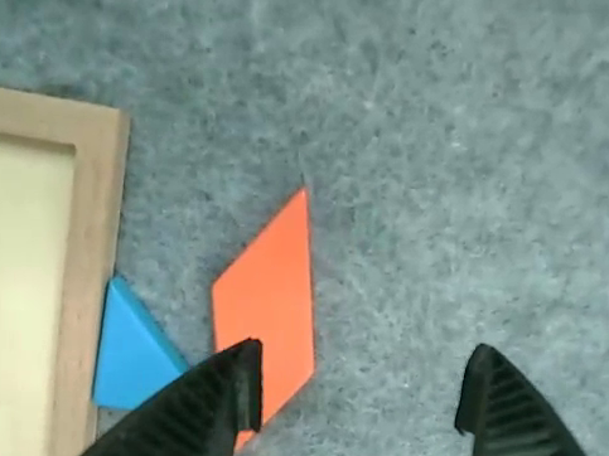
Let me know the depth of the spot at (298,159). Reply in plain English.
Answer:
Maybe 149 mm.
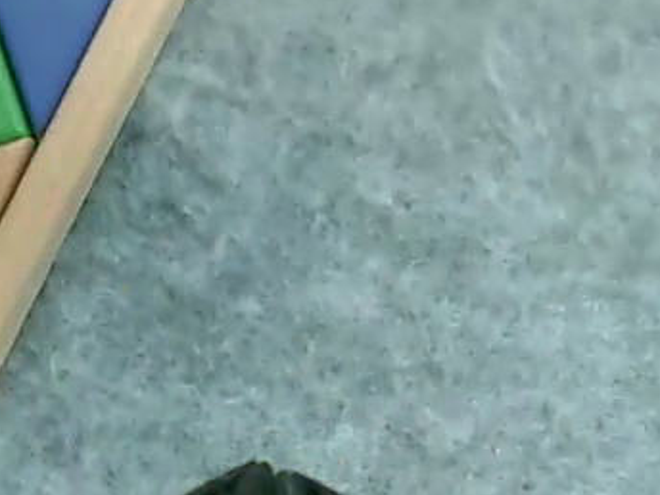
Let me know the depth of the spot at (213,311). Reply in plain English.
Answer:
Maybe 172 mm.
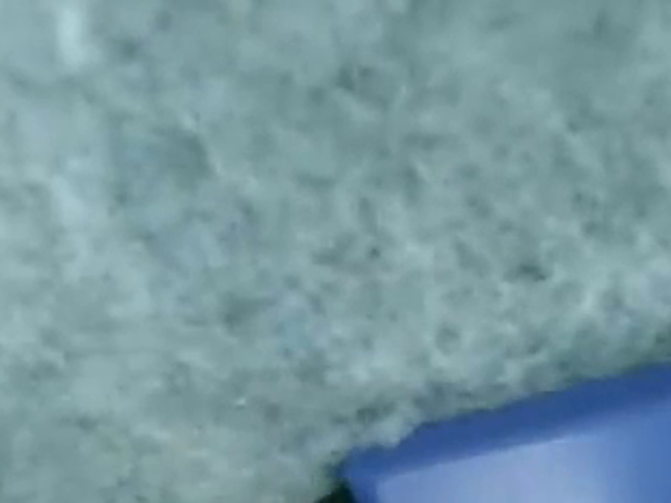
Let me know the depth of the blue triangle at (543,501). Reply in plain English.
Answer:
Maybe 97 mm.
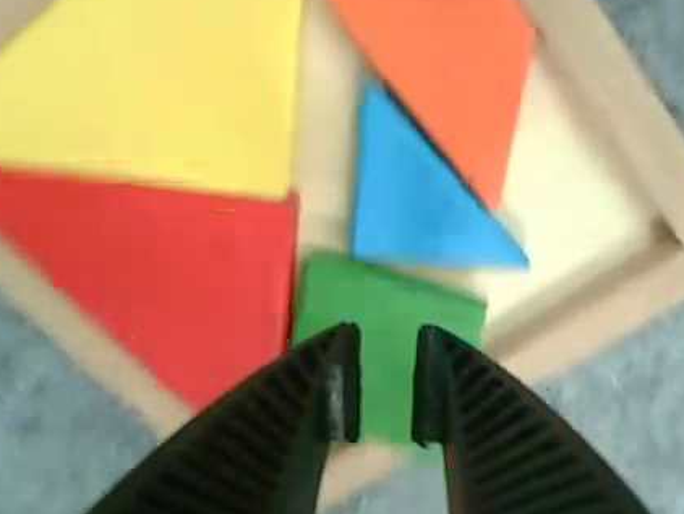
Let me know the depth of the square wooden tray at (634,145). Reply in plain English.
Answer:
Maybe 126 mm.
